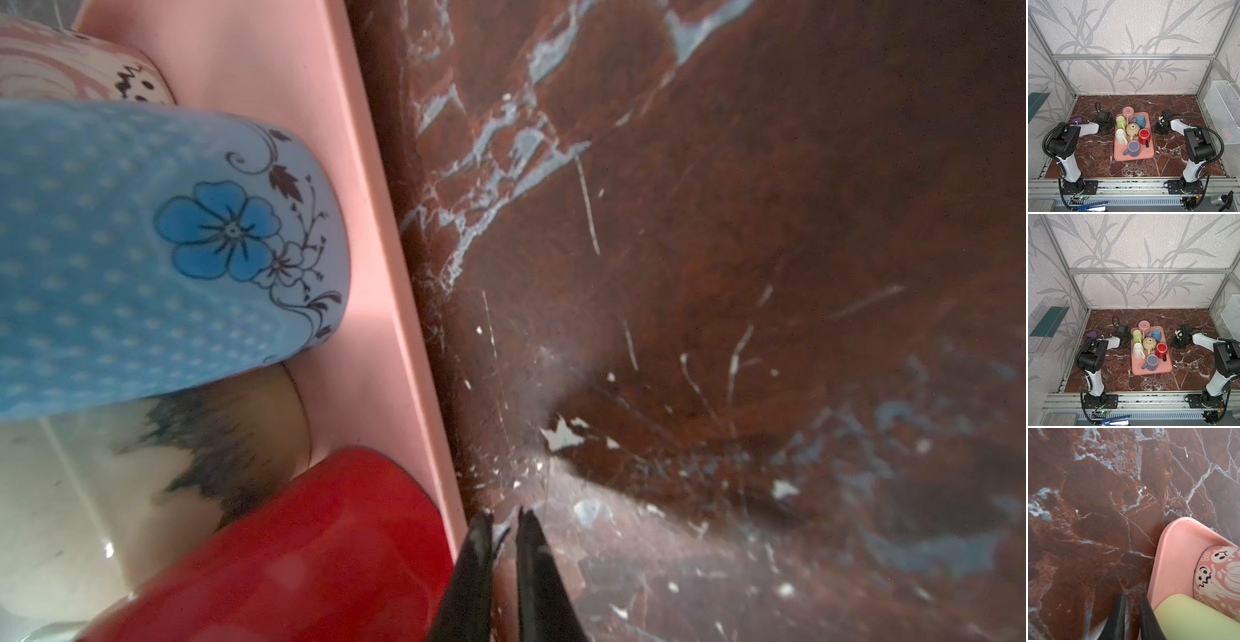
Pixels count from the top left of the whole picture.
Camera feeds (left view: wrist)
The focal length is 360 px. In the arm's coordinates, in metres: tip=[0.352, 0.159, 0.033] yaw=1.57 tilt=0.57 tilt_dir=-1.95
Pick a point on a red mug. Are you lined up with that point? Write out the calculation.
Red mug: at (305, 555)
Going straight down, the gripper lands at: (533, 477)
Offset right in the picture: about -0.055 m
Offset up in the picture: about -0.019 m
Picture right, in the arm's axes = (cos(yaw), sin(yaw)) = (cos(1.57), sin(1.57)) = (0.001, 1.000)
Picture up, in the arm's axes = (-sin(yaw), cos(yaw)) = (-1.000, 0.001)
Move = offset right * picture right + offset up * picture up = -0.055 * (0.001, 1.000) + (-0.019) * (-1.000, 0.001) = (0.019, -0.055) m
Goal = tip + move = (0.352, 0.159) + (0.019, -0.055) = (0.371, 0.104) m
Distance to move = sqrt(0.019^2 + (-0.055)^2) = 0.058 m
Lined up (within 0.02 m)? 0.058 >= 0.02, so no
